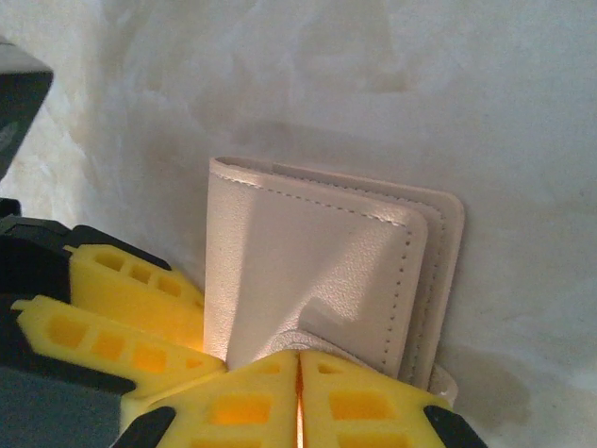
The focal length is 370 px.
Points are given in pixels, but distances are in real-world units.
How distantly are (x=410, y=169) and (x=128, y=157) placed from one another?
5.65 inches

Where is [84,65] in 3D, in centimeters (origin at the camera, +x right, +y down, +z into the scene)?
(-11.5, -8.5, 19.9)

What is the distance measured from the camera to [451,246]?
0.273ft

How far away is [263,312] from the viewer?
106 mm

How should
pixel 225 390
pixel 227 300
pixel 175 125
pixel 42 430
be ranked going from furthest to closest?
pixel 175 125, pixel 227 300, pixel 42 430, pixel 225 390

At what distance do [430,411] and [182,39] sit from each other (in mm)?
146

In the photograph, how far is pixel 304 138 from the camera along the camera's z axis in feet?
0.360

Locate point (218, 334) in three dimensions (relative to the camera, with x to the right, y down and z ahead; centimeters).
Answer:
(-2.7, 3.7, 12.4)

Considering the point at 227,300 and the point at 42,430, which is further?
the point at 227,300

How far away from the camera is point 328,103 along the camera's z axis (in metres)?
0.103

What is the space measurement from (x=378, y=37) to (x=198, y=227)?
0.097m

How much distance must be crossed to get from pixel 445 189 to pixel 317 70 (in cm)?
4.9

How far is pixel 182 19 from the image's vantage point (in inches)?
5.51

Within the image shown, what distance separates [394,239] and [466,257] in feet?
0.065

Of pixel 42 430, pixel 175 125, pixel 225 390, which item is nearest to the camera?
pixel 225 390

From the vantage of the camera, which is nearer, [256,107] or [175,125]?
[256,107]

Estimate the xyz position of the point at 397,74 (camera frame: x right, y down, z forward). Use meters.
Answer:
(0.024, -0.036, 0.089)

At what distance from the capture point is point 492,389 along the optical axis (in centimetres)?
8.4

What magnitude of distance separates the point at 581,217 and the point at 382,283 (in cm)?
4.0

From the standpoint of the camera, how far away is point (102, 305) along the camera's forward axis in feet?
0.433

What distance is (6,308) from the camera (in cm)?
9.8

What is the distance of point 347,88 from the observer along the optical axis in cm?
9.8

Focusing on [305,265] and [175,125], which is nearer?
[305,265]
